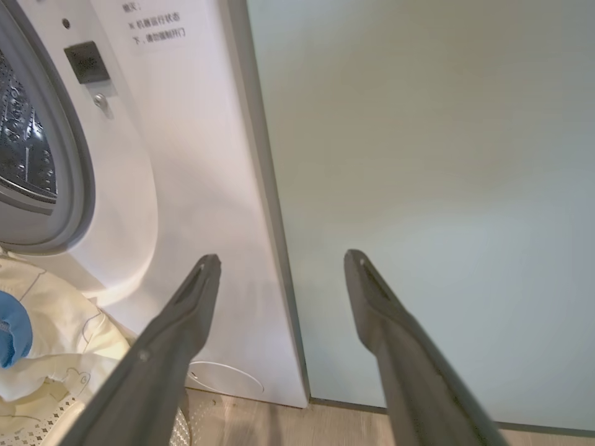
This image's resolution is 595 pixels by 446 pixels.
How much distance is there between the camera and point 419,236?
19.9 centimetres

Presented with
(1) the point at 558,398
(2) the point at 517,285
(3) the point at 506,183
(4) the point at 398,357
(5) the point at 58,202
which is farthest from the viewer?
(1) the point at 558,398

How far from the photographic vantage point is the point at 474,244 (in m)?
0.20

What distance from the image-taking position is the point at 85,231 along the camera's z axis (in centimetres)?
29.0

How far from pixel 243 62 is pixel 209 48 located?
0.059ft

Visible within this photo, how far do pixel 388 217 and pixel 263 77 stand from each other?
11.1cm

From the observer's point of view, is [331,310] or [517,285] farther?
[331,310]

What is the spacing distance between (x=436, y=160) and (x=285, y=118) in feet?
0.28

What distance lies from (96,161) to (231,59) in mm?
152

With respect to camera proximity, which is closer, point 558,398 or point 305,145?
point 305,145

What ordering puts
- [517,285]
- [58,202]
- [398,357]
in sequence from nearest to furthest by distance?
[398,357], [517,285], [58,202]

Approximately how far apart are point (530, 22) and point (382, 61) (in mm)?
58

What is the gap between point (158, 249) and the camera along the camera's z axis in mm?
252

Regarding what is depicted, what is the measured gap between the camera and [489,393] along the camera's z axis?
0.32 metres

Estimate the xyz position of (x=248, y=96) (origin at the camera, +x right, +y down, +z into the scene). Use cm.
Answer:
(-2.6, -6.7, 15.9)

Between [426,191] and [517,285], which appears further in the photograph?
[517,285]

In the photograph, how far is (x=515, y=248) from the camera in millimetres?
193

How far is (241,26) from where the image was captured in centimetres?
13.9

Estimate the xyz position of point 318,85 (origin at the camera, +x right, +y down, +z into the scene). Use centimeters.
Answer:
(1.1, -6.8, 14.9)

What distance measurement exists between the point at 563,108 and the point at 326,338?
248 millimetres

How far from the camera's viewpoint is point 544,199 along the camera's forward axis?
0.554ft

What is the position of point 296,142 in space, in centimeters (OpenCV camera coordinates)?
(0.0, -4.5, 17.1)

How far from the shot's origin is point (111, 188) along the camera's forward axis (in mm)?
244
